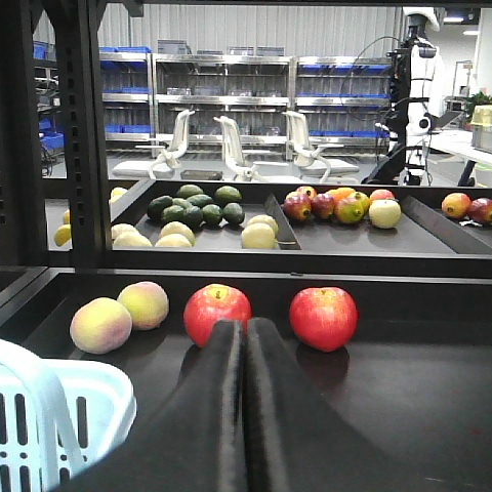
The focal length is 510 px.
Distance and direction, both horizontal and vertical, from the gripper's aim to the pale blue-white slotted plastic basket in cm? Round it.
=> left 18 centimetres, down 22 centimetres
How far in front of the tool tip does the pale blue-white slotted plastic basket sit along the gripper's axis, ignoring sideways offset in cm? Round it.
=> 22 centimetres
